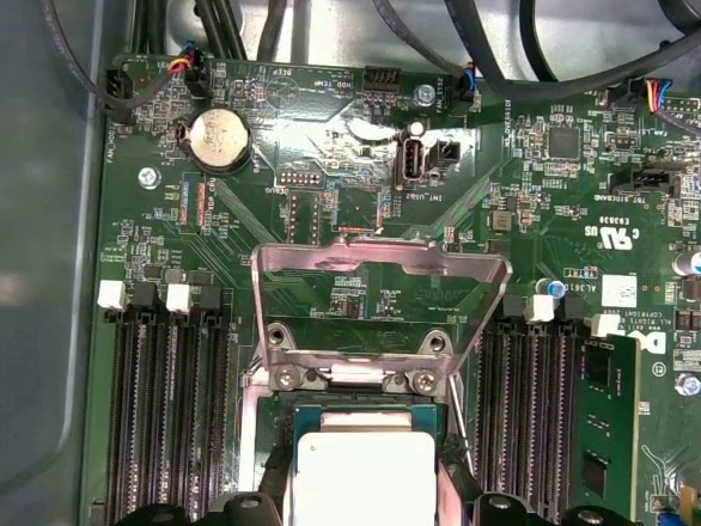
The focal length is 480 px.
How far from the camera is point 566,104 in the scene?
0.175m

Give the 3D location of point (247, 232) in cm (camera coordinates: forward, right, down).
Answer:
(16.4, -3.6, -1.1)

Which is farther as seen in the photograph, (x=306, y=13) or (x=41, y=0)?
(x=306, y=13)

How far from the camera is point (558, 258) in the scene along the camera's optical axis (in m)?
0.172

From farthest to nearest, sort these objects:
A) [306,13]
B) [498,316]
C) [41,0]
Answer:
[306,13], [498,316], [41,0]

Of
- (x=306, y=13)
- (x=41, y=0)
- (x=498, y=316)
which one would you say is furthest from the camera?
(x=306, y=13)

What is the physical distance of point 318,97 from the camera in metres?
0.168

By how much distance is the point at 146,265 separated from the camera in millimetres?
160

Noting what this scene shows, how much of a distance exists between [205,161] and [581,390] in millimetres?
149

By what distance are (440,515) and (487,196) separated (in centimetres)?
10.6

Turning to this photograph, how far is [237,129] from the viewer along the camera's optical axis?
0.159m

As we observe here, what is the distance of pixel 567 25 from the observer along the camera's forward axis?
0.190m

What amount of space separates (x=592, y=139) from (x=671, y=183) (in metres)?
0.030

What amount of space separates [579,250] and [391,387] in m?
0.084

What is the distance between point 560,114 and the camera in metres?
0.175

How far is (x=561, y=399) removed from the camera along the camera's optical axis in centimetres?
16.5

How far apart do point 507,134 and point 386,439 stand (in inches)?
4.49

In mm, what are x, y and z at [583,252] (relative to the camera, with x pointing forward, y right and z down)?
(173, 84, -4)

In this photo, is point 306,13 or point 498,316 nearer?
point 498,316

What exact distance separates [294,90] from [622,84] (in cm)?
11.6

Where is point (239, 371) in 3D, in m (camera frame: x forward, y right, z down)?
(0.159, -0.038, 0.037)

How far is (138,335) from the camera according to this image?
0.509ft
